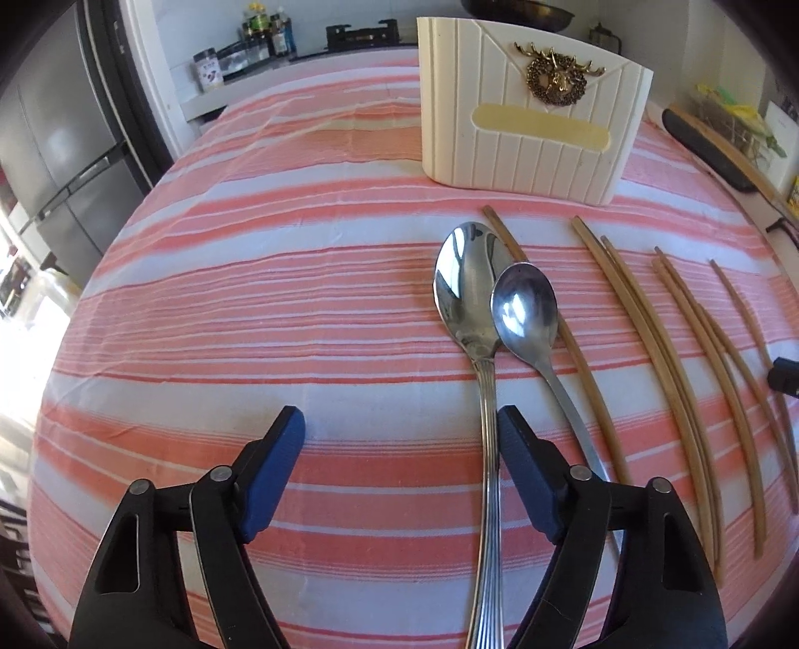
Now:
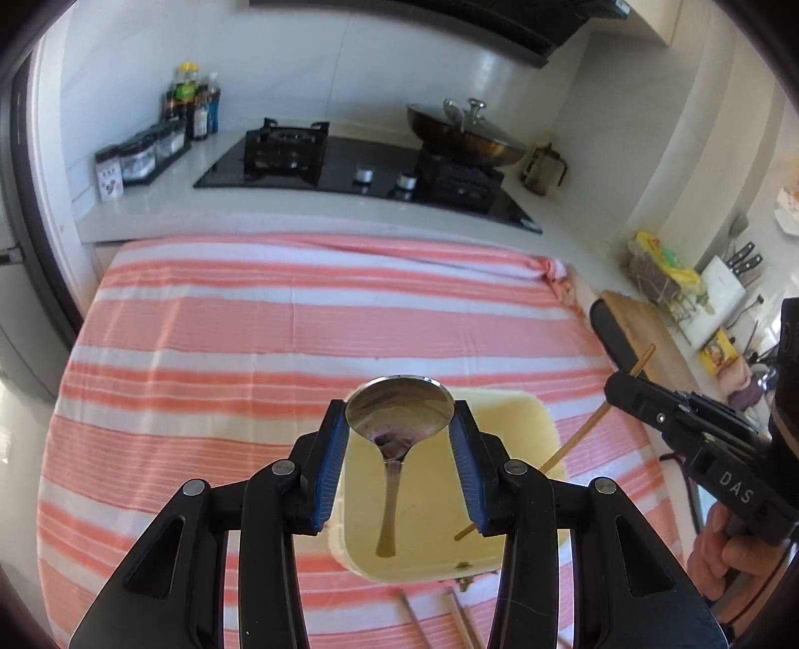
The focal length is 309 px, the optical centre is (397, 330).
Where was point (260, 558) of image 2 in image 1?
on the gripper
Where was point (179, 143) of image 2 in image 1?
[264, 54]
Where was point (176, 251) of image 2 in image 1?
[282, 88]
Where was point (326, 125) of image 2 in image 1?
[393, 21]
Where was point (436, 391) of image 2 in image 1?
moved
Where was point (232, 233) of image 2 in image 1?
[330, 71]
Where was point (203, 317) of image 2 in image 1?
[311, 101]
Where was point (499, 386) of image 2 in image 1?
hidden
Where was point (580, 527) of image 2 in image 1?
on the gripper
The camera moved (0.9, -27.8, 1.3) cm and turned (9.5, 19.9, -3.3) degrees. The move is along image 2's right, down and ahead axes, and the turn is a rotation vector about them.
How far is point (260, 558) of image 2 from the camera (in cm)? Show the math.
Same point in image 1: it moves with the camera, so can't triangulate
Estimated depth ~ 4.6 cm
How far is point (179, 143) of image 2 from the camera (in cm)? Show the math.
Same point in image 1: (264, 54)
Lens distortion: too large to triangulate
Estimated depth ~ 52.1 cm
